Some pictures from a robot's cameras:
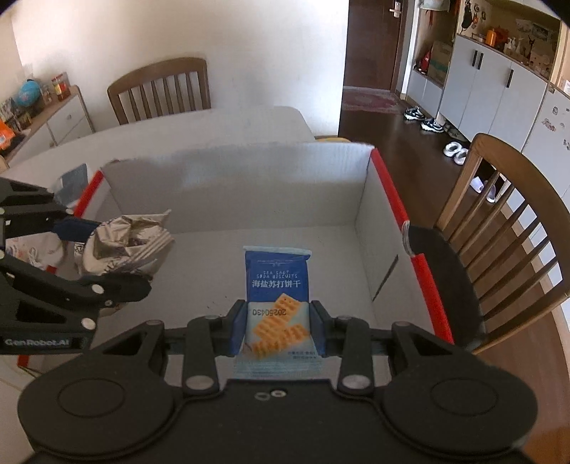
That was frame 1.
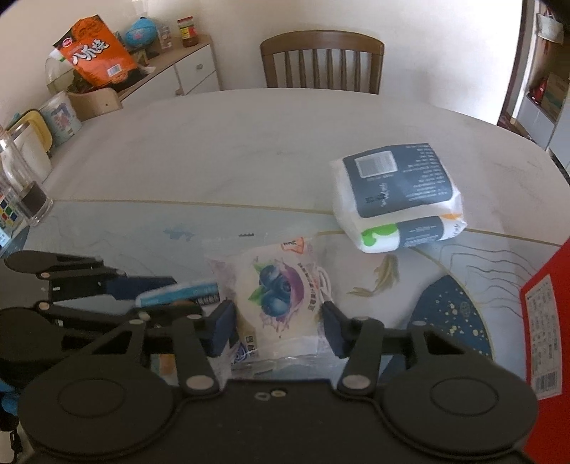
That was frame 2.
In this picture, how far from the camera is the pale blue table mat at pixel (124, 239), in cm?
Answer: Approx. 25.5 cm
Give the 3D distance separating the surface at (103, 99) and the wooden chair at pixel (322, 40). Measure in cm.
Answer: Approx. 75.6 cm
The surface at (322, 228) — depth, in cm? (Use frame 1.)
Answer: Approx. 30.4 cm
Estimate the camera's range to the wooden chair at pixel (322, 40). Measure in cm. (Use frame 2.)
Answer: Approx. 74.7 cm
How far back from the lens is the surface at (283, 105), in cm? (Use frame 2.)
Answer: Approx. 39.2 cm
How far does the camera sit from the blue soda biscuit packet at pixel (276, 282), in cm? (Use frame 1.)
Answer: Approx. 15.6 cm
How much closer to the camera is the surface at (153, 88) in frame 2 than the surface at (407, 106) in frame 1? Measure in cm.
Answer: 166.1 cm
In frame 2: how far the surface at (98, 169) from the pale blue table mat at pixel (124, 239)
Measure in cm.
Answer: Approx. 20.8 cm
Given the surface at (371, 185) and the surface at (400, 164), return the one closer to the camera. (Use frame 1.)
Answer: The surface at (371, 185)
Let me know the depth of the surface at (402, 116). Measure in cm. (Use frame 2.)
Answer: Approx. 35.0 cm
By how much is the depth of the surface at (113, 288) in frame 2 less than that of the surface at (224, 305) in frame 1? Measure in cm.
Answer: 8.0 cm
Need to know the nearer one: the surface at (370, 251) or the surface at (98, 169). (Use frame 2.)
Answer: The surface at (370, 251)
